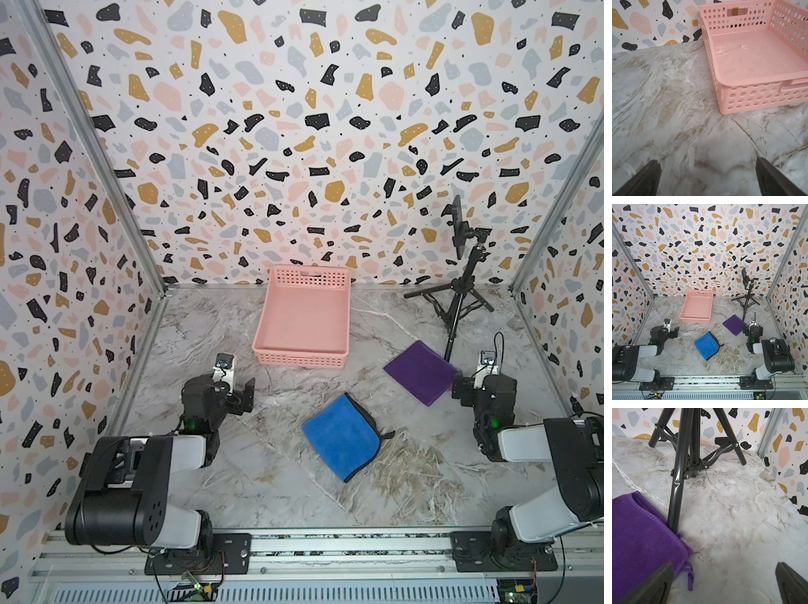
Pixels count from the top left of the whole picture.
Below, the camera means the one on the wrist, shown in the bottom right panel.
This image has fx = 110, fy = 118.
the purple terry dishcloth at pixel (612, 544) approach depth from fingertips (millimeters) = 40
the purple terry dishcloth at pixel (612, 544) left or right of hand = left
